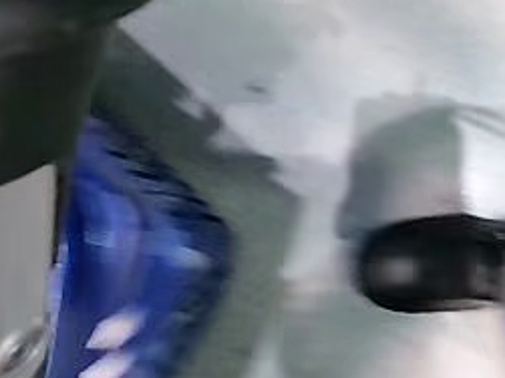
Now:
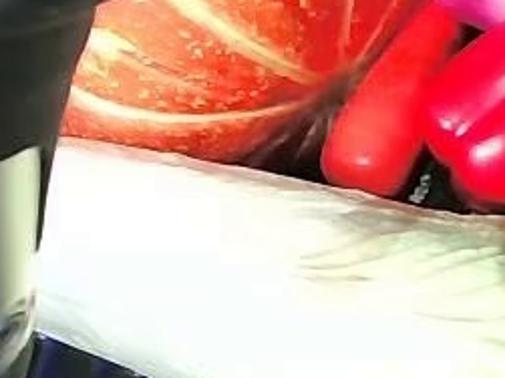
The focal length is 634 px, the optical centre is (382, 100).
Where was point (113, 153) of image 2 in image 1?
out of view
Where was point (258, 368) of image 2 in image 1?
out of view
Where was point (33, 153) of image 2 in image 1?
on the gripper
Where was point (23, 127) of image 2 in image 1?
on the gripper
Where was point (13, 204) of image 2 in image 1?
on the gripper
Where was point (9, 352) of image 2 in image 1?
on the gripper
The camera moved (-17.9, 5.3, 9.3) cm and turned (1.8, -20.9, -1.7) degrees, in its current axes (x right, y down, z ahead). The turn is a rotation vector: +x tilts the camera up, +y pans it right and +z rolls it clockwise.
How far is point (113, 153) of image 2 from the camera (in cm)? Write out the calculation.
Same point in image 1: out of view, so can't triangulate
Depth ≈ 22.2 cm
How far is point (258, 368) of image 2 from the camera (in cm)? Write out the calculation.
Same point in image 1: out of view, so can't triangulate
Depth ≈ 17.6 cm
